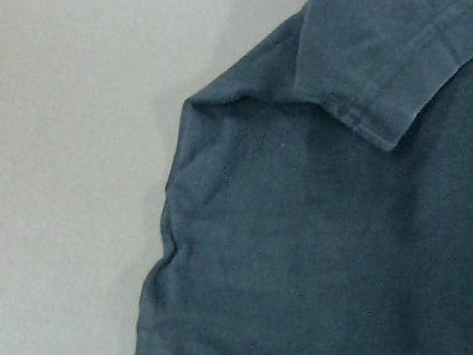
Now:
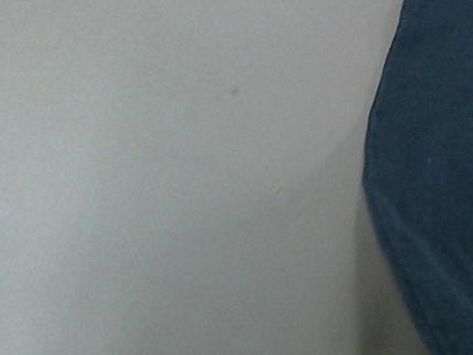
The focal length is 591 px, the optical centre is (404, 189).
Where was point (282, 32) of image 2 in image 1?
out of view
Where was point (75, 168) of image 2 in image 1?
out of view
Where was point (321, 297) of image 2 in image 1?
out of view
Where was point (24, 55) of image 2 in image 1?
out of view
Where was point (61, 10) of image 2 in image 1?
out of view
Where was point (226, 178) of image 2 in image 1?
out of view
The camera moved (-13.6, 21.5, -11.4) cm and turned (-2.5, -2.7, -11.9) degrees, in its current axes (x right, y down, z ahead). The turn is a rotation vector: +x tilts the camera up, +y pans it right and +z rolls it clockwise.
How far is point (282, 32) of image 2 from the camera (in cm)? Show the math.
Match in image 1: out of view, so can't triangulate
Depth by eye ~ 28.4 cm
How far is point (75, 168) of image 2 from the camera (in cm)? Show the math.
Match in image 1: out of view, so can't triangulate
Depth by eye ~ 24.7 cm
